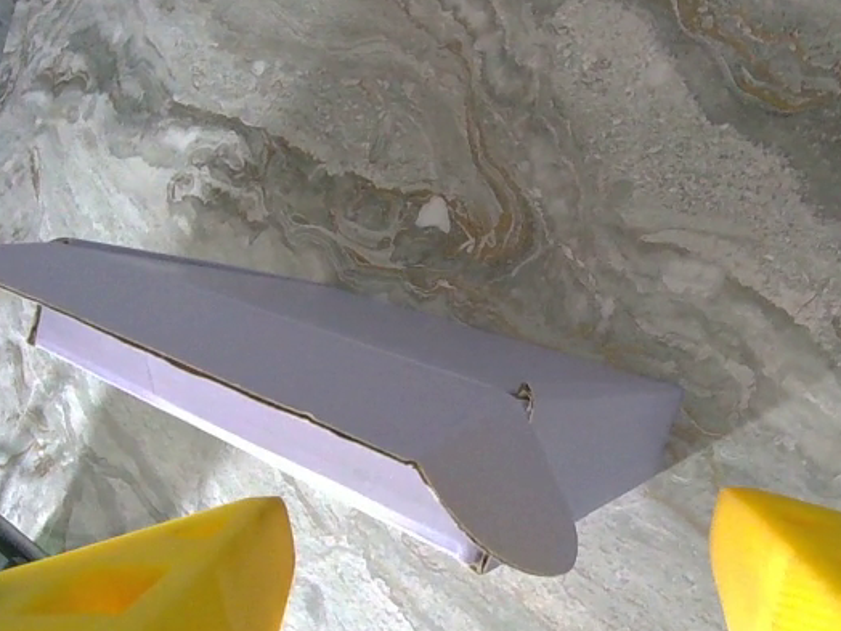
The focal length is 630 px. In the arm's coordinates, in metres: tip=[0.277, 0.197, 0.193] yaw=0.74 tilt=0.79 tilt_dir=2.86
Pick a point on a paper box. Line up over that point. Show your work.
Paper box: pixel (477, 439)
Going straight down, the gripper lands at: (713, 455)
Gap right in the image ≈ -0.015 m
Gap up in the image ≈ 0.013 m
Image right, in the arm's axes = (cos(yaw), sin(yaw)) = (cos(0.74), sin(0.74)) = (0.738, 0.674)
Image up, in the arm's axes = (-sin(yaw), cos(yaw)) = (-0.674, 0.738)
Move = gap right · image right + gap up · image up = -0.015 · (0.738, 0.674) + 0.013 · (-0.674, 0.738) = (-0.020, -0.001) m
New position = tip + move = (0.277, 0.197) + (-0.020, -0.001) = (0.257, 0.196) m
Distance to move = √((-0.020)² + (-0.001)²) = 0.02002 m
Lined up before the move (within 0.02 m)? 0.02002 ≥ 0.02, so no
